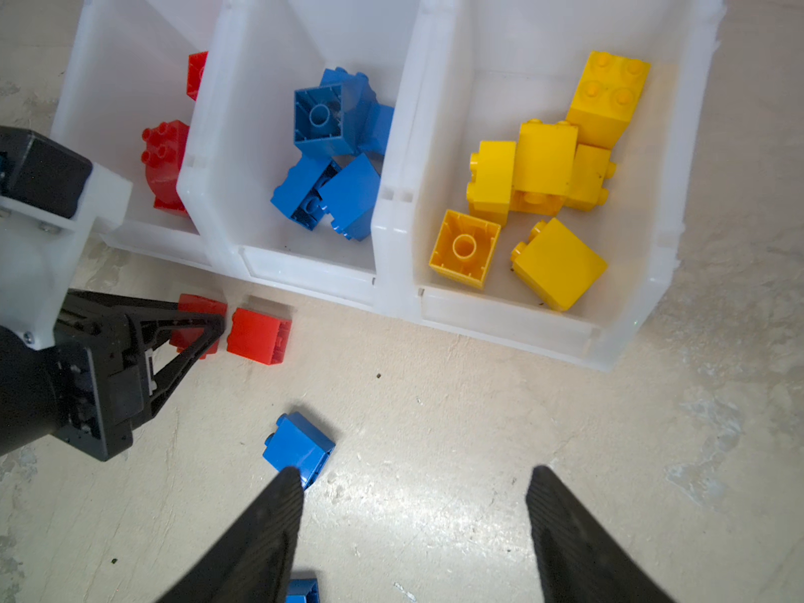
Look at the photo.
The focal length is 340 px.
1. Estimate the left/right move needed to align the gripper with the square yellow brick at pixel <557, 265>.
8.0 centimeters right.
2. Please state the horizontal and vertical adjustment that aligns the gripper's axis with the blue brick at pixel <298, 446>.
7.8 centimeters left / 10.3 centimeters down.
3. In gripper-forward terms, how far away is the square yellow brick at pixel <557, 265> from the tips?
Approximately 11.2 centimeters.
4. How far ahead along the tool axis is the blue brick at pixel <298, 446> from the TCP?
Approximately 10.4 centimeters.
